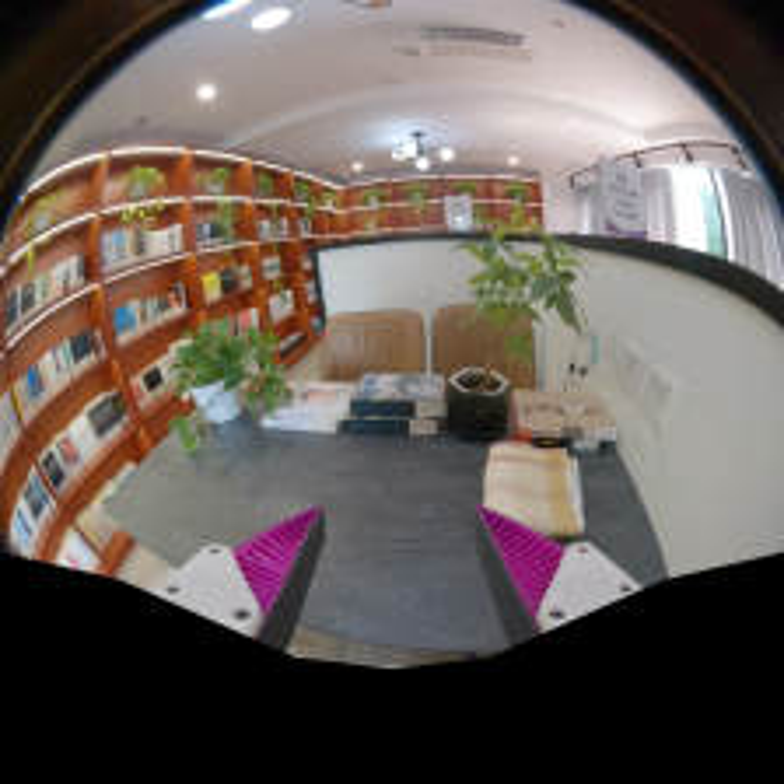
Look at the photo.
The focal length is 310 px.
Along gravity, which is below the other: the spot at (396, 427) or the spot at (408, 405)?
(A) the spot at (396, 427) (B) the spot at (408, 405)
A

